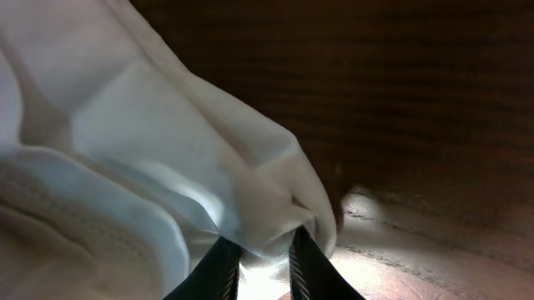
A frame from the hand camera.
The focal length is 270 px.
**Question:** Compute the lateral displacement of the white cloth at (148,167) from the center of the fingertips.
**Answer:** 1.6 inches left.

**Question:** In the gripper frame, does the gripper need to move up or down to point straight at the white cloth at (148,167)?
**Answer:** Up.

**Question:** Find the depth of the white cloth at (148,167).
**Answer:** About 3.9 inches.

